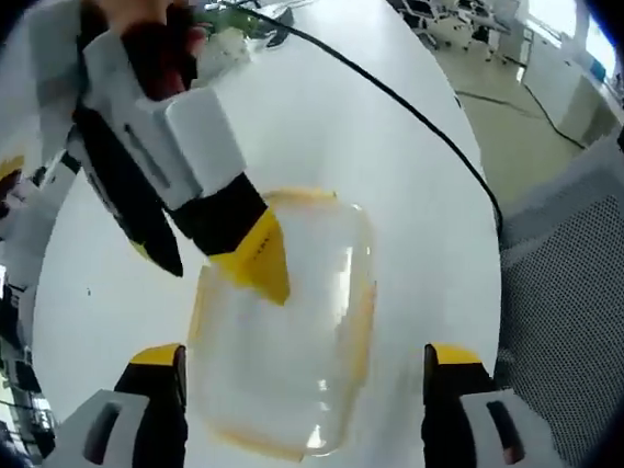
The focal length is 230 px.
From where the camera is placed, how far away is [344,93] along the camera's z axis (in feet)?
1.029

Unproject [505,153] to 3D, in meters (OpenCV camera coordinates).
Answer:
(1.312, -0.558, 1.103)

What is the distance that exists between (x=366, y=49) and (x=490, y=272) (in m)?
0.487

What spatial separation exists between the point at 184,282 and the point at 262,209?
0.710ft

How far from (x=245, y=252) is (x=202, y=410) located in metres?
0.224

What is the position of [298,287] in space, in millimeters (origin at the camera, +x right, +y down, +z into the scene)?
(-12, 49, 209)

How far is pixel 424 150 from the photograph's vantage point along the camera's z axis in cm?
24.4

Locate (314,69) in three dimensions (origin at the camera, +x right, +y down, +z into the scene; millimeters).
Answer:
(3, -316, 365)

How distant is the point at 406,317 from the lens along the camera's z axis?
18.0 centimetres

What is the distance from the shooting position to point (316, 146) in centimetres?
27.5

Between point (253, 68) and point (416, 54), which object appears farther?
point (253, 68)

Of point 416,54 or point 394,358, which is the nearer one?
point 394,358

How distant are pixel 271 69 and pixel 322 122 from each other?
0.247m

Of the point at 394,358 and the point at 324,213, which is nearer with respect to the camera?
the point at 394,358

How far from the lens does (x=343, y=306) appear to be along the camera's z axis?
7.68 inches

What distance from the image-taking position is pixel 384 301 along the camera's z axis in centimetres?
19.0

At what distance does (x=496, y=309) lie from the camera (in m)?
0.162

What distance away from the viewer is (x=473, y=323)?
163mm

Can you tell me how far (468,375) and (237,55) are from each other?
684mm

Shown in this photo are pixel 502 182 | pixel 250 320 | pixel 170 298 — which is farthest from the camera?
pixel 502 182

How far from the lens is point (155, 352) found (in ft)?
0.261

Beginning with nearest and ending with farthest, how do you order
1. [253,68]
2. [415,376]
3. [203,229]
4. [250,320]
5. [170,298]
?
[203,229] < [415,376] < [250,320] < [170,298] < [253,68]

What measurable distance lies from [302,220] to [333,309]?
3.70 inches
